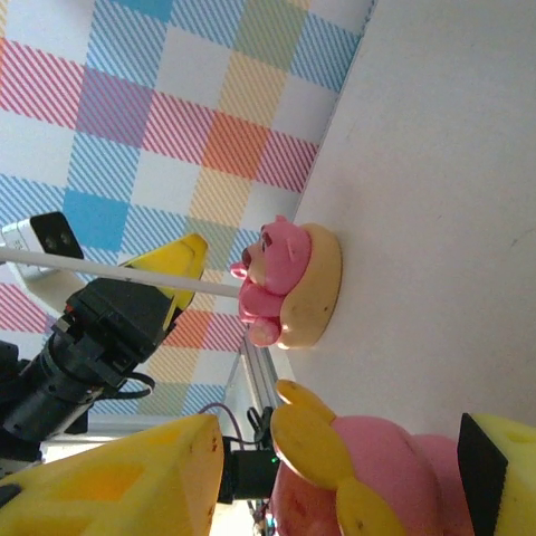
Prompt: Estimate how far from the lens the pink pig located at (x=271, y=267) is. Tell me briefly.
Response: Around 191 millimeters.

Prompt: Which direction, left or right, aligns the end effector with the pink pig located at (x=271, y=267)? Tell me briefly.
Response: From what I can see, left.

